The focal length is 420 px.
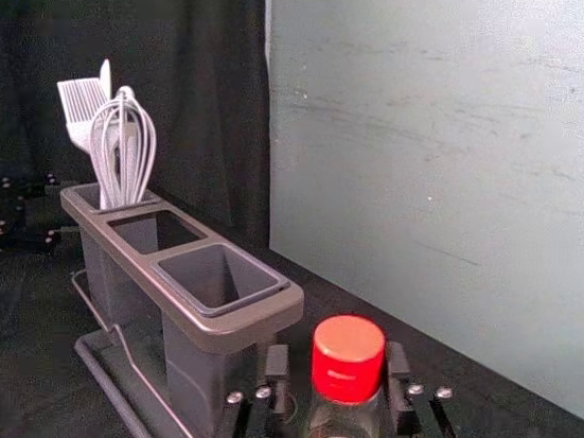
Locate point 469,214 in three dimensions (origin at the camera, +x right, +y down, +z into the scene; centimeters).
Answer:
(30.0, -0.7, 69.7)

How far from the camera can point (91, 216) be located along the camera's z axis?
291 millimetres

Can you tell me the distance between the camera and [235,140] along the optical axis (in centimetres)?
98.5

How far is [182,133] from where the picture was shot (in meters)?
0.95

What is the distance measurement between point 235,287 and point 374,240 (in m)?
0.63

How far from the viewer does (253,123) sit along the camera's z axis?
959 millimetres

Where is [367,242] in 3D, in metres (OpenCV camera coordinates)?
(0.158, 0.049, 0.874)

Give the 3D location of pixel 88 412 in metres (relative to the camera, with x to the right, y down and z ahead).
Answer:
(-0.161, 0.152, 0.337)

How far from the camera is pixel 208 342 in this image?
186mm

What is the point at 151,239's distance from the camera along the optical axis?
0.29 meters

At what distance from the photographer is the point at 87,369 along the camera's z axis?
37.9 cm

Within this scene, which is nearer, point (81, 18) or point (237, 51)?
point (81, 18)

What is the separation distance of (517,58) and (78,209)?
59.7 cm

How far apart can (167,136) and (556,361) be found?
2.825ft

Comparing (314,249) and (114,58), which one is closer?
(114,58)

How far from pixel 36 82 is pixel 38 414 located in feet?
2.12

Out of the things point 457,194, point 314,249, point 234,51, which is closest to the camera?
point 457,194

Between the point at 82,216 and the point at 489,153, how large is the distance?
58.6 cm

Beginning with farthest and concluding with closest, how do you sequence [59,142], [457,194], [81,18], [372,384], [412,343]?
[59,142] → [81,18] → [457,194] → [412,343] → [372,384]

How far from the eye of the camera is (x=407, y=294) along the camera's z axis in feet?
2.74

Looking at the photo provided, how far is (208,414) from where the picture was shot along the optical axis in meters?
0.23

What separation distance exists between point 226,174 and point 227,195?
5.5cm
